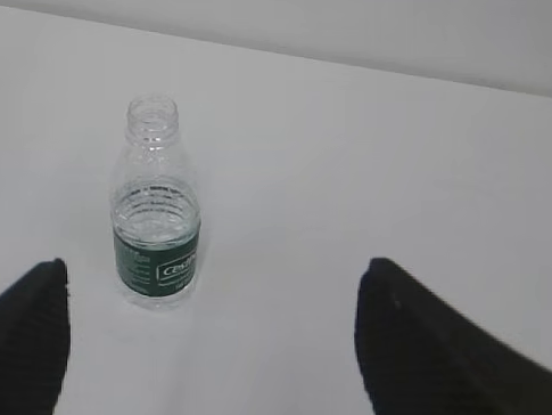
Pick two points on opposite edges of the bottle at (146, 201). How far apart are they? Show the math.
Actual size ≈ 5.5 cm
Edge pixels: (110, 205), (195, 198)
Apparent size = √((195 - 110)² + (205 - 198)²) = 85 px
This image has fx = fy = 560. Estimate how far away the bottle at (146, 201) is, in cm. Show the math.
Depth = focal length · actual size / apparent size = 560 · 5.5 / 85 = 36.2 cm
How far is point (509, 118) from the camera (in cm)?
60.5
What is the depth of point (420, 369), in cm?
8.9
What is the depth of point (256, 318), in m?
0.417
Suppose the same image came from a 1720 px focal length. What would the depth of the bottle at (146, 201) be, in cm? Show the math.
Depth = focal length · actual size / apparent size = 1720 · 5.5 / 85 = 111.3 cm
